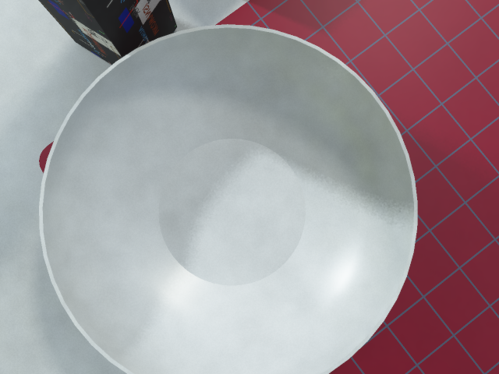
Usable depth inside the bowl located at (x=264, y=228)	5 cm
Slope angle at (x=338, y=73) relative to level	82°
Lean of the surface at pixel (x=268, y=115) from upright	62°
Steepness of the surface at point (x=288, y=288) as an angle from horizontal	24°
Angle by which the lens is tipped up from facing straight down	6°
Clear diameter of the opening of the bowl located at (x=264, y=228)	19 cm
